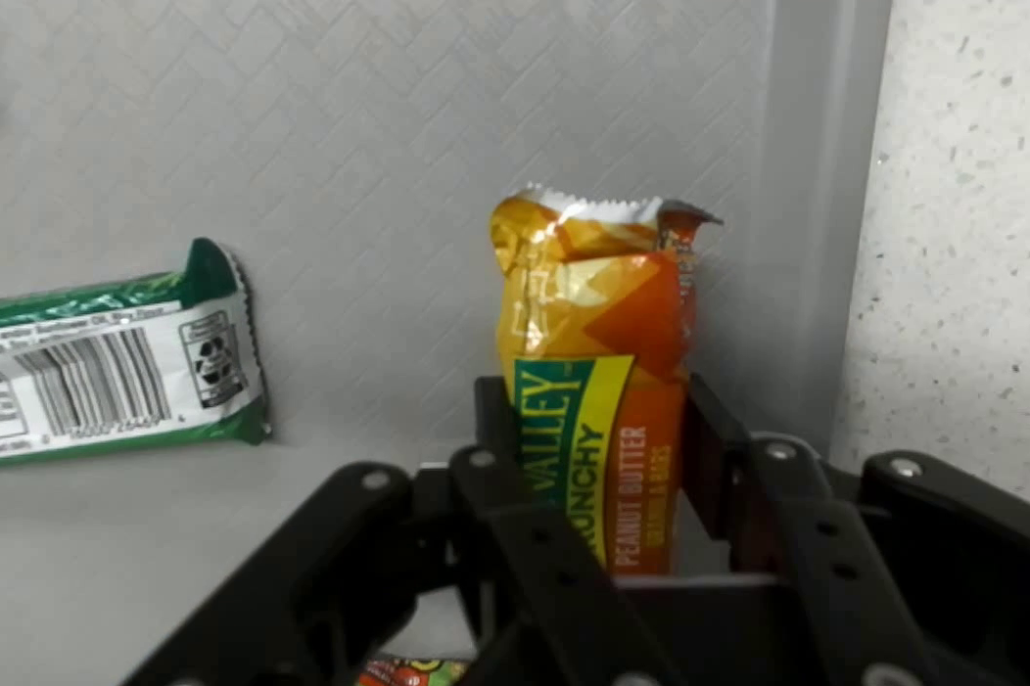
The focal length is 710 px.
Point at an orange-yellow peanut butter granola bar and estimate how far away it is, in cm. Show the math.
Position in the image: (586, 304)
Edges: (502, 366), (686, 393)
Apparent span = √((686 - 502)² + (393 - 366)²) = 186 px
Real span ≈ 3.8 cm
Distance from the camera = focal length × real span / apparent span = 710 × 3.8 / 186 = 14.5 cm
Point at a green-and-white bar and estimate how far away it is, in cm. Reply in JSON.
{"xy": [62, 377], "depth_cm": 17.7}
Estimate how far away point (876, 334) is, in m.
0.197
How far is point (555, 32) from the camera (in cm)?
17.6
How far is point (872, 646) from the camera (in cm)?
7.4
